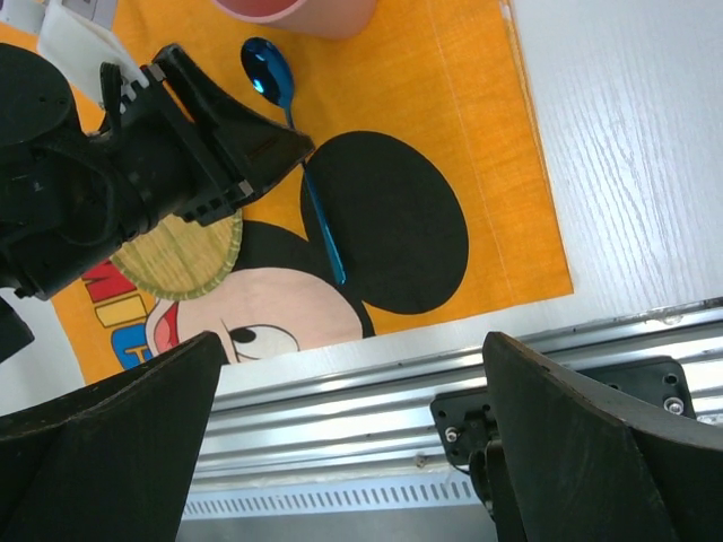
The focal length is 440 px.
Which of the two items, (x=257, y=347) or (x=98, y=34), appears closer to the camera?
(x=98, y=34)

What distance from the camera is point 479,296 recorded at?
36.7 centimetres

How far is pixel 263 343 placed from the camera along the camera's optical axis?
45.0cm

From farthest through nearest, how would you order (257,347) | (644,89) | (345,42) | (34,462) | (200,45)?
1. (257,347)
2. (200,45)
3. (345,42)
4. (644,89)
5. (34,462)

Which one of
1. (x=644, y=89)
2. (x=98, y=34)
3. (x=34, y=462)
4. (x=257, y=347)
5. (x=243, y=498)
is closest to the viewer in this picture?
(x=34, y=462)

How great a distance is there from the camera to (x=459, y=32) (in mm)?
317

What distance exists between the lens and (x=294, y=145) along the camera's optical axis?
32.9cm

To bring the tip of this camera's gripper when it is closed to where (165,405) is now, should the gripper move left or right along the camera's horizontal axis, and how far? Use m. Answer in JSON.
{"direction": "left", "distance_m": 0.043}

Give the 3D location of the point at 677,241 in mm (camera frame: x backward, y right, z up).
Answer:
(-314, 226, 24)

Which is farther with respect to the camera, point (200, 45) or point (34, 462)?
point (200, 45)

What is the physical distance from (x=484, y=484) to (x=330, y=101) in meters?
0.304

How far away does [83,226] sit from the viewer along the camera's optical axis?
0.221m

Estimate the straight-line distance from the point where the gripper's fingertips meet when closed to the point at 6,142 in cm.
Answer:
14.2

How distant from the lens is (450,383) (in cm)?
40.0

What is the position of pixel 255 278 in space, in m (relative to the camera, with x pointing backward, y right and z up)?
(-0.431, -0.103, -0.003)

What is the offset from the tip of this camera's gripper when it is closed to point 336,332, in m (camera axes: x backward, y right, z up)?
(-0.271, -0.020, -0.035)

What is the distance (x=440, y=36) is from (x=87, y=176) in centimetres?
25.4

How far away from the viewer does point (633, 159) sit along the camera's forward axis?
1.010 ft

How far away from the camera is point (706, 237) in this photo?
12.11 inches

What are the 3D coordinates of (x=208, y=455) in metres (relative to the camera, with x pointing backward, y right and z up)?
(-0.525, -0.183, -0.216)

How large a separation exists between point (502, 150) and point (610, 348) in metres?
0.179

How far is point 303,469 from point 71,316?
0.335 metres

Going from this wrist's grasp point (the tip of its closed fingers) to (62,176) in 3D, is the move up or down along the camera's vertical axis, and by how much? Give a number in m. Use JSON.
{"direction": "up", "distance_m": 0.062}

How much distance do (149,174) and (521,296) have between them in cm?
28.0

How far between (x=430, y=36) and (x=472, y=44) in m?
0.031

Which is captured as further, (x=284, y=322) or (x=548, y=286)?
(x=284, y=322)

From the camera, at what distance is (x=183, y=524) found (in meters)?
0.573
